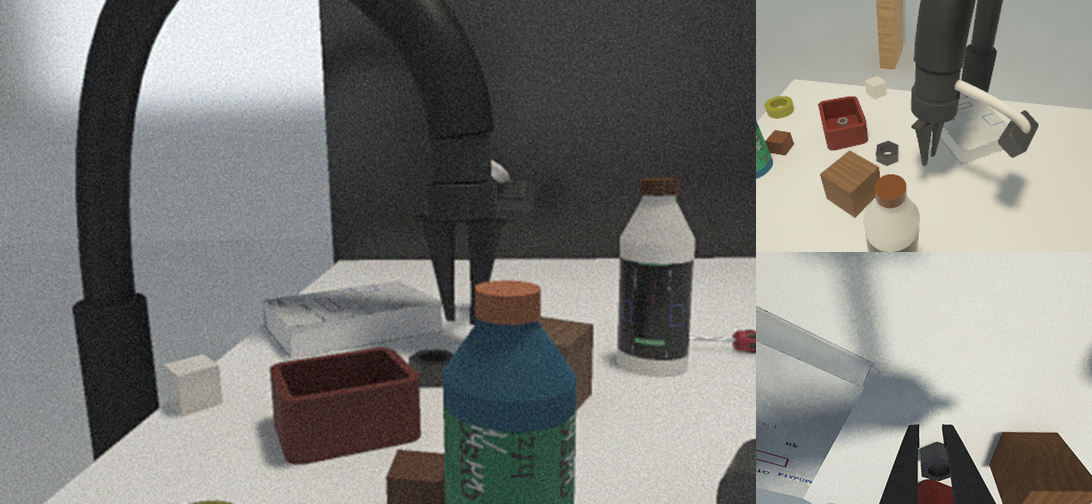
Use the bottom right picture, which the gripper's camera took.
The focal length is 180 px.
the nut at (933, 458) distance from viewpoint (centimeters): 19.0
farther object (the book at (767, 394) | the cube at (1040, 471)): cube
the spot at pixel (787, 259) distance from viewpoint (centimeters): 10.6
